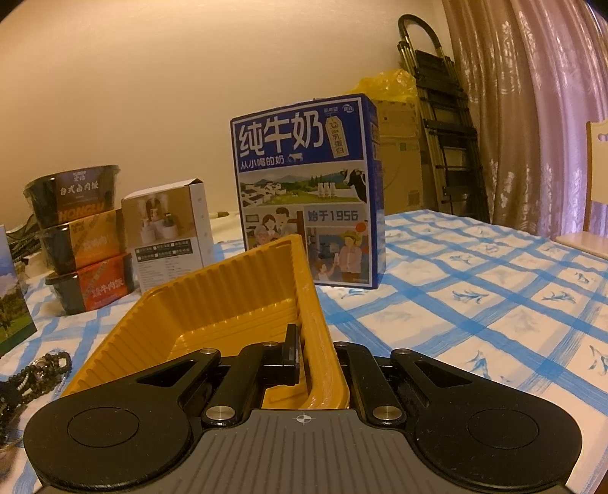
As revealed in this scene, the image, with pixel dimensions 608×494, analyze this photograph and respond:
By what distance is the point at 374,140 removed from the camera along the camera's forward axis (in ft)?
1.195

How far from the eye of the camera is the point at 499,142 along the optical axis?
1.268m

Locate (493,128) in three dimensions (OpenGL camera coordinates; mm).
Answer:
(1165, 818, -1301)

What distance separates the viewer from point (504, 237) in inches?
23.06

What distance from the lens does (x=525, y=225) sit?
1.297 meters

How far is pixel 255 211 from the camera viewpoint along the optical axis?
18.07 inches

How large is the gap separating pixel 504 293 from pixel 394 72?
1.307 meters

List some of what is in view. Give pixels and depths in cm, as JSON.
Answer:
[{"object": "yellow plastic tray", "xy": [228, 304], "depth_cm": 31.3}]

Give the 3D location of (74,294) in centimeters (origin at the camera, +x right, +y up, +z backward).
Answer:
(-41.0, -5.8, -38.7)

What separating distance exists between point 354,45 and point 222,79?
765mm

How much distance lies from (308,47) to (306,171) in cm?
124.0

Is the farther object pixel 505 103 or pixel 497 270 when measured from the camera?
pixel 505 103

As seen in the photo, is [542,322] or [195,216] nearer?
[542,322]

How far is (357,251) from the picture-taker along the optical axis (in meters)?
0.408

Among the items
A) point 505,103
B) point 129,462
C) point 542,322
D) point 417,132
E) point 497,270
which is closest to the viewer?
point 129,462

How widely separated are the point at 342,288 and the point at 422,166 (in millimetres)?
1211

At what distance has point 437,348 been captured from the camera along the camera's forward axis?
0.841ft

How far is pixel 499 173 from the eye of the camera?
1.350 m
